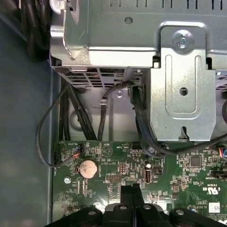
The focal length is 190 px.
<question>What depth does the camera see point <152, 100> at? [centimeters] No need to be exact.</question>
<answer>It's about 13 cm away.</answer>
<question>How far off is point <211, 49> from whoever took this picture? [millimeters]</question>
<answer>I'd say 135 mm.</answer>
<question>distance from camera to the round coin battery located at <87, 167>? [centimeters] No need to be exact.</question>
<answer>I'd say 21 cm.</answer>
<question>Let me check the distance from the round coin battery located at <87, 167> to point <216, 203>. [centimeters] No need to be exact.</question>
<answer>Roughly 15 cm in a straight line.</answer>
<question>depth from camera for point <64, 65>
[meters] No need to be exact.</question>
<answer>Somewhere near 0.14 m.</answer>
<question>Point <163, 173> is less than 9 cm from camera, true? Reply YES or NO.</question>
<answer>NO</answer>
